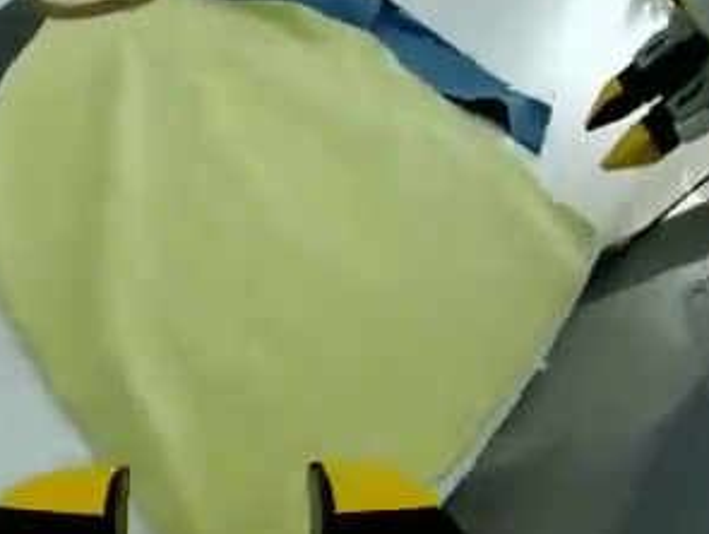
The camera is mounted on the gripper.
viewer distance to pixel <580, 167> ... 0.37 m.
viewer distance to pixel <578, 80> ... 0.46 m.
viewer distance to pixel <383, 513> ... 0.09 m.
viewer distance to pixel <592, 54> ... 0.52 m.
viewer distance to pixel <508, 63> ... 0.41 m.
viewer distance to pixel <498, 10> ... 0.47 m.
